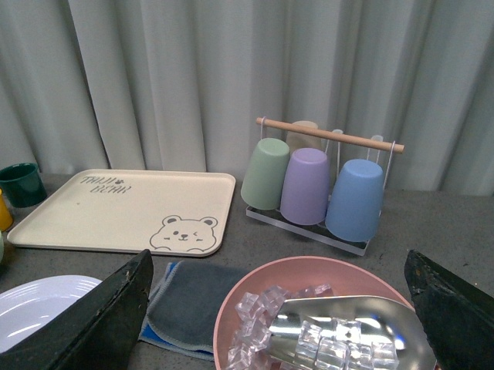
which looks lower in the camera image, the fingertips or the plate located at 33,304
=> the plate located at 33,304
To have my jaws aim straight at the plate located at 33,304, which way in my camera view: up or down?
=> down
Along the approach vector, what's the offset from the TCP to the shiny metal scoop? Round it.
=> approx. 11 centimeters
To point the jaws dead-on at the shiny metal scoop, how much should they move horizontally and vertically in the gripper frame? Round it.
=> right: 12 centimeters, then down: 18 centimeters
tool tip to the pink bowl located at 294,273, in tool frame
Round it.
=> right: 5 centimeters, then down: 20 centimeters, then forward: 19 centimeters
